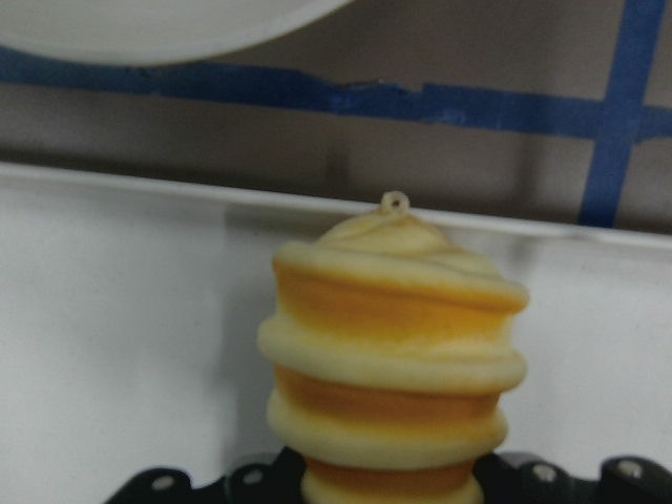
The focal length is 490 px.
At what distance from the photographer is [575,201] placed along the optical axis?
13.4 centimetres

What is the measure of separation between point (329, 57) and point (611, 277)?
9.9 cm

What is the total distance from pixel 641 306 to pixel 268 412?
0.108 meters

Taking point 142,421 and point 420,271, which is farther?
point 142,421

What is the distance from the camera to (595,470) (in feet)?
0.507

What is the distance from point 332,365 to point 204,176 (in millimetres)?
70

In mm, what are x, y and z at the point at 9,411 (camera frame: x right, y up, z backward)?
(-110, -53, -163)

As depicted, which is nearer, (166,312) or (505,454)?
(505,454)

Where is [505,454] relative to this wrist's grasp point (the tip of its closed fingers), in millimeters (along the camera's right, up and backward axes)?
(30, 7, 38)

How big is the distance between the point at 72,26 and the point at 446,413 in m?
0.118

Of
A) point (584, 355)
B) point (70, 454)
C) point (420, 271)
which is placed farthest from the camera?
point (70, 454)

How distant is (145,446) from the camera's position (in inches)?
6.43

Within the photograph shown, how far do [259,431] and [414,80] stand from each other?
0.384 ft

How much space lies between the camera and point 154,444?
0.163 m

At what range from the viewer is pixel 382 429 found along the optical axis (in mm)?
98

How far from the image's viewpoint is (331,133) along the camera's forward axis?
0.436 ft

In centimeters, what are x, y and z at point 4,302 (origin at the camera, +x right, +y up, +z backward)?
(-10.4, -1.6, -15.2)

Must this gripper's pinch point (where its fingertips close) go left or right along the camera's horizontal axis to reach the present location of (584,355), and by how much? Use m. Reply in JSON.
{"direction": "right", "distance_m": 0.061}

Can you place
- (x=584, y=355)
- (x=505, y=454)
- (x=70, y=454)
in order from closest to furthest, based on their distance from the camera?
(x=505, y=454)
(x=584, y=355)
(x=70, y=454)

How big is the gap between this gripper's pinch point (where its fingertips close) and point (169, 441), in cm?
6.8

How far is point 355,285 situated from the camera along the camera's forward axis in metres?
0.096

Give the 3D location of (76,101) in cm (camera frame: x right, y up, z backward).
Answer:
(-7.3, 4.2, -13.5)

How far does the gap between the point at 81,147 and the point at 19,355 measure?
0.072 m

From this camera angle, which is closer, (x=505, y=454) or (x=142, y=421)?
(x=505, y=454)

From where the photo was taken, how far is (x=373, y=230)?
0.106 meters

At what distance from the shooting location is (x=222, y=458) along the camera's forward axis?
0.534 feet
